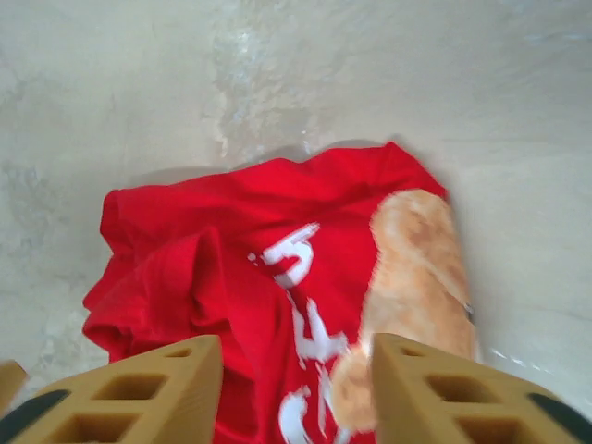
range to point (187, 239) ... 22.5 cm
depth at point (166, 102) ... 30.5 cm
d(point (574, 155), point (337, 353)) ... 15.2 cm
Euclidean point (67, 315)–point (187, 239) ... 25.7 cm
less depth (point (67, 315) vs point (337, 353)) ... point (337, 353)
